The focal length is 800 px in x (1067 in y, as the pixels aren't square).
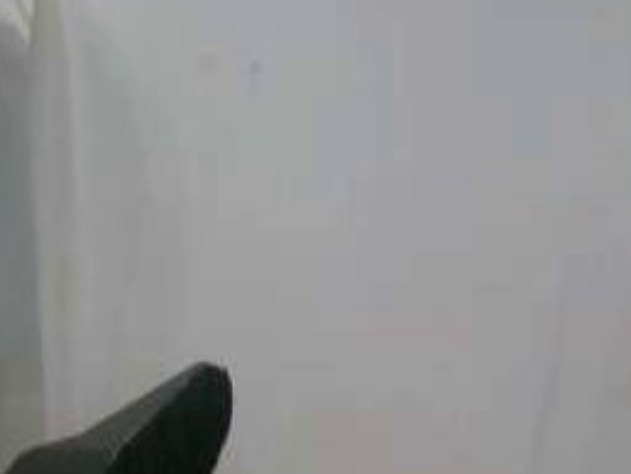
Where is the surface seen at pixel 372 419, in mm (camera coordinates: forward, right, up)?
(350, 26, -61)

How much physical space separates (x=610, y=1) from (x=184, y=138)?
7.48 inches

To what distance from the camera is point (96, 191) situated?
35.6cm

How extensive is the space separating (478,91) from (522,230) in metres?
0.050

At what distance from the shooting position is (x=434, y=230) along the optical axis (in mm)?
350

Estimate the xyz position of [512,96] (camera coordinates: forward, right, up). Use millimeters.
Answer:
(349, 87, 47)

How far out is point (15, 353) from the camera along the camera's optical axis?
33.6 cm

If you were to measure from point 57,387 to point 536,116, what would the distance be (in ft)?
0.721

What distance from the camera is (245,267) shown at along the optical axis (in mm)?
353

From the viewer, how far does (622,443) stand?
1.132ft

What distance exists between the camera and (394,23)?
1.154 ft

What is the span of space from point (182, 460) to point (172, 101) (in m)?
0.257

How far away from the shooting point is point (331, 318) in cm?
35.2

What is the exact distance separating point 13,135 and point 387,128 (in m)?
0.144

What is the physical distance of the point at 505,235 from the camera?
348mm

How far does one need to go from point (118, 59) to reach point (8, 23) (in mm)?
44

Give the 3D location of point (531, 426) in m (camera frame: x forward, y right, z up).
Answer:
(0.347, 0.098, -0.064)

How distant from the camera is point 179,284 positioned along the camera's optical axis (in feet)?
1.163
